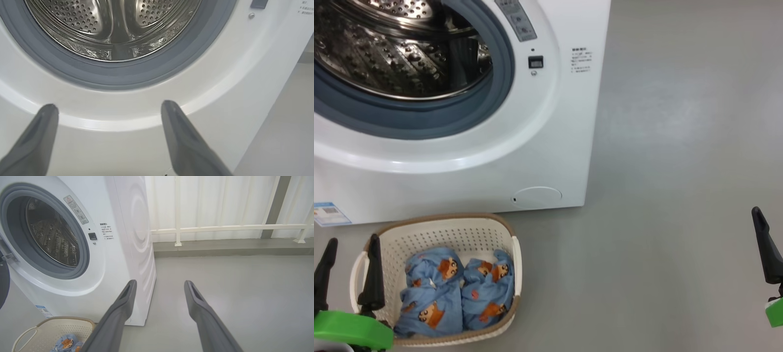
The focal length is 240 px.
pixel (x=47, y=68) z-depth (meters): 0.348
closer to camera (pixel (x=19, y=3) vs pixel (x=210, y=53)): pixel (x=19, y=3)
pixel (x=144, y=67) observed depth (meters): 0.391
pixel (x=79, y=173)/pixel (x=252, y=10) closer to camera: pixel (x=252, y=10)
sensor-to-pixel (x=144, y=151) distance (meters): 0.468
